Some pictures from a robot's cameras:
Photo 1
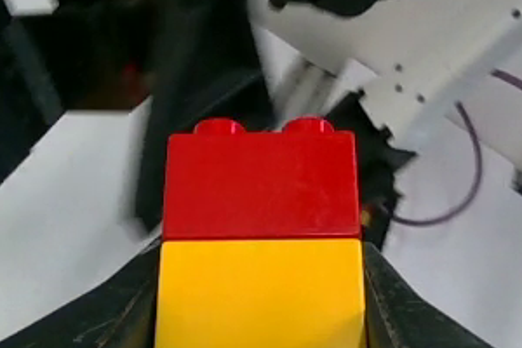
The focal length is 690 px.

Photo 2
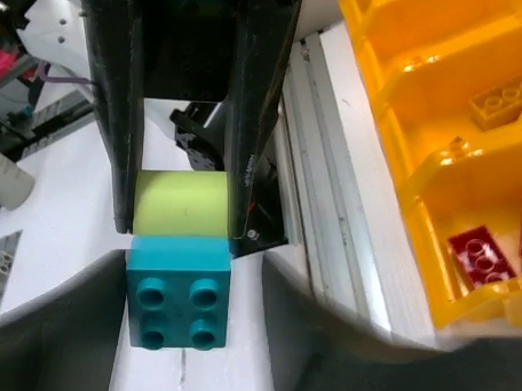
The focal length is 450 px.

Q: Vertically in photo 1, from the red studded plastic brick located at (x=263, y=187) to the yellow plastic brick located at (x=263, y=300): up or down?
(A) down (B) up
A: (A) down
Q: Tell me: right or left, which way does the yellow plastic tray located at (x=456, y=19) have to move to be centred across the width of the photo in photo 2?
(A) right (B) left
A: (B) left
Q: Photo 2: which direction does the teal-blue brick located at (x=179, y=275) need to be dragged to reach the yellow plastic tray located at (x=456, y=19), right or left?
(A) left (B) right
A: (B) right
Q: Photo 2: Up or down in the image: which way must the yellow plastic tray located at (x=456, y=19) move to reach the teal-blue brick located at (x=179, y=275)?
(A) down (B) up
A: (A) down
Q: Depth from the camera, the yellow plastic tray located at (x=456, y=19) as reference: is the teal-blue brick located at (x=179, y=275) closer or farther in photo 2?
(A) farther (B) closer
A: (B) closer
